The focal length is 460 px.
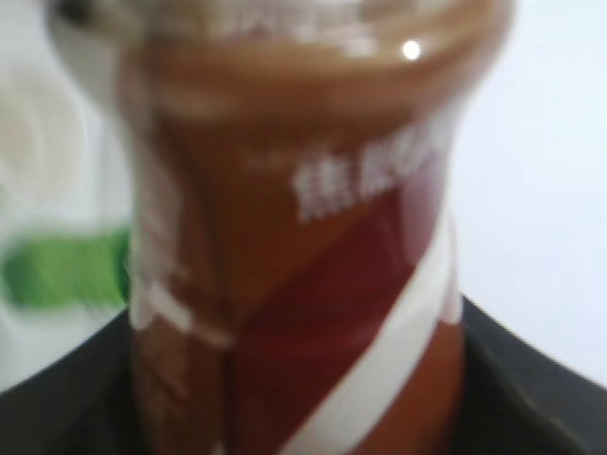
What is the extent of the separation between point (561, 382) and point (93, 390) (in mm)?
71

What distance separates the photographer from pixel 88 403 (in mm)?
67

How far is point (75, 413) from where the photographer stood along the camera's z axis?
64mm

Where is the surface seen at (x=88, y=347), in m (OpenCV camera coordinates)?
(-0.039, 0.025, 0.084)

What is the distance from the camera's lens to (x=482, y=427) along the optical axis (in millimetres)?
79

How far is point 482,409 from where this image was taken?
7.8 centimetres

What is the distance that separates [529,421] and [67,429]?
0.060 metres

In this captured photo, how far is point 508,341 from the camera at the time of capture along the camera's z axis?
3.40 inches

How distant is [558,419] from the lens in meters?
0.061

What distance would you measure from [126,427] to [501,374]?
0.062 meters

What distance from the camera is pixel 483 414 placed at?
0.079 meters

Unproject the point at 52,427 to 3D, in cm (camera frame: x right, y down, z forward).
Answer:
(-3.3, 2.8, 6.0)

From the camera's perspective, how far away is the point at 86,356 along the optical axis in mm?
81
